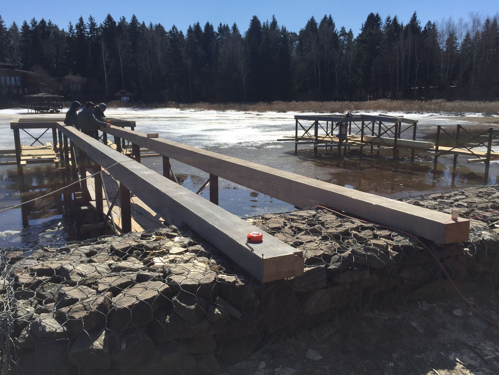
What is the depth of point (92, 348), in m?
1.99
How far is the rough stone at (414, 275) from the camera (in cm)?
309.6
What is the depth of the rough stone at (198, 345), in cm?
227.1
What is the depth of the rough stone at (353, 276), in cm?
280.7
